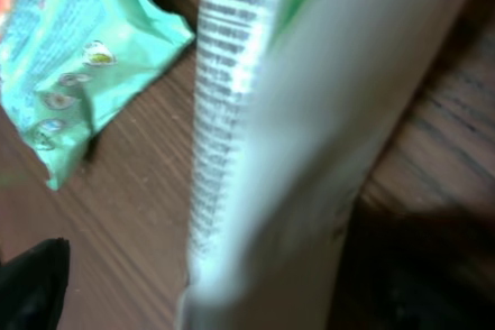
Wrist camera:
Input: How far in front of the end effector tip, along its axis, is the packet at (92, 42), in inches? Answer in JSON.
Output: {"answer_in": 2.2}
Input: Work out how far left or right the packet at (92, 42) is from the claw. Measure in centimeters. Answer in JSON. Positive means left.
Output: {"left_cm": 4.6}
